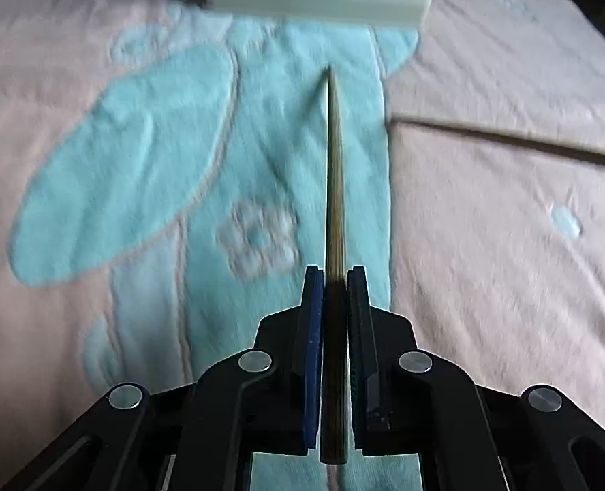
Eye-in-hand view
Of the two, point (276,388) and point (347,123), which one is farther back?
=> point (347,123)
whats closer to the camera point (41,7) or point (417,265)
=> point (417,265)
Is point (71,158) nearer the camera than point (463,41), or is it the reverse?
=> point (71,158)
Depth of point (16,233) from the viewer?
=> 16.7 cm
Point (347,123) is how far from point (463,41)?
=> 17.1 cm
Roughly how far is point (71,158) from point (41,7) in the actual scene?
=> 21.7 cm
